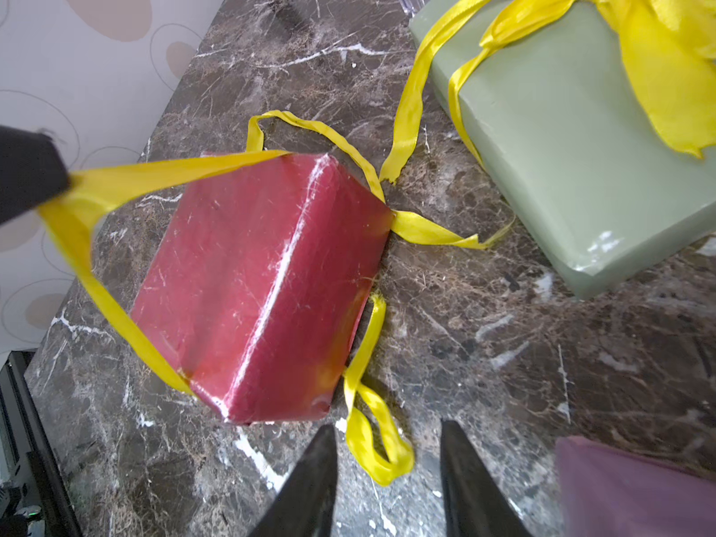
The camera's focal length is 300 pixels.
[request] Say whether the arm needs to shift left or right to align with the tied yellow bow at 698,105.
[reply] right
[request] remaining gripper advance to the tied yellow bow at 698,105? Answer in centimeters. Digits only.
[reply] 4.8
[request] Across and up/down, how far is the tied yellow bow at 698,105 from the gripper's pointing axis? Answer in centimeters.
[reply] right 10.1 / up 8.8
